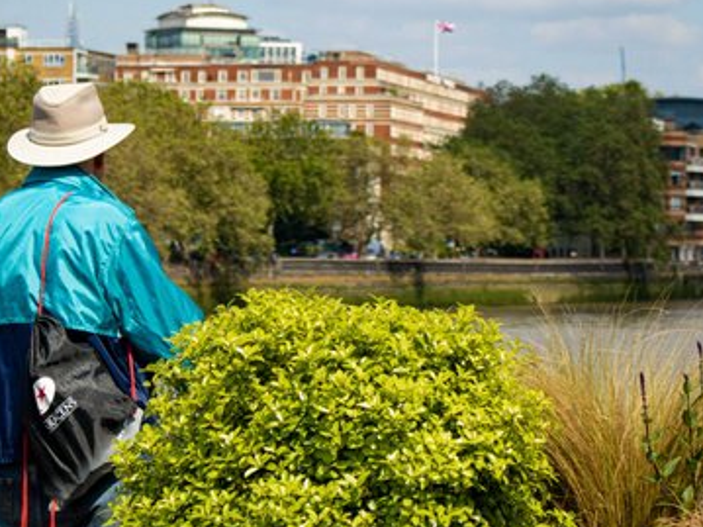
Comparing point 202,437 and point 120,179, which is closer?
point 202,437

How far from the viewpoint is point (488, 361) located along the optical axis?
4353 millimetres

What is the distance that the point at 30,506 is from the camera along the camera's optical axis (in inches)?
192

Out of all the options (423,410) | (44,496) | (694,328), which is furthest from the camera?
(694,328)

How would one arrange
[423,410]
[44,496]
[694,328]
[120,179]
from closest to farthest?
[423,410]
[44,496]
[694,328]
[120,179]

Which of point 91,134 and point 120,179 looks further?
point 120,179

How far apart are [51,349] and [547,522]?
130cm

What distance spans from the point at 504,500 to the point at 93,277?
1.19 meters

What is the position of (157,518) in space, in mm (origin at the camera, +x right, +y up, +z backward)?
(-434, -569, -4256)

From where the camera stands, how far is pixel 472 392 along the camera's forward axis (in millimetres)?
4283

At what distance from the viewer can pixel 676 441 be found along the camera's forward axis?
16.1ft

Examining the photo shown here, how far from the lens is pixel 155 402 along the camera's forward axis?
14.3 ft

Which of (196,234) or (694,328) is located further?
(196,234)

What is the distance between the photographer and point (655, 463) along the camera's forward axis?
15.6 feet

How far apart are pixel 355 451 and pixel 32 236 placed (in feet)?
3.89

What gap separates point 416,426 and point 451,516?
0.21m

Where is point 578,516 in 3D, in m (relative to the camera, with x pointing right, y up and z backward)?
(0.57, -0.63, -4.80)

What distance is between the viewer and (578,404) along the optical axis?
4824 millimetres

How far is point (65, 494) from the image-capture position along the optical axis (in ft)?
15.6

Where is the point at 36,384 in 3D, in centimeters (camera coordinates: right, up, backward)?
(-79, -30, -473)

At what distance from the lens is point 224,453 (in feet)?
13.8

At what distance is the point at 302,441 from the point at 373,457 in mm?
157

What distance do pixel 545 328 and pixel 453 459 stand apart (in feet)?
5.05
